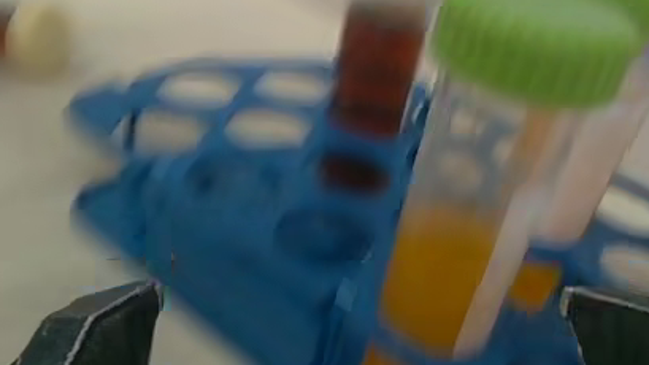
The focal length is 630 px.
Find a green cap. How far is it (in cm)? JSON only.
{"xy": [540, 43], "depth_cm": 9.3}
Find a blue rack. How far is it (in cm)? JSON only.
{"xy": [276, 257], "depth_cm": 15.8}
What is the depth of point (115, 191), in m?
0.217
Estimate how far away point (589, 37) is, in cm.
9.3
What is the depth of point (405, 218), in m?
0.129
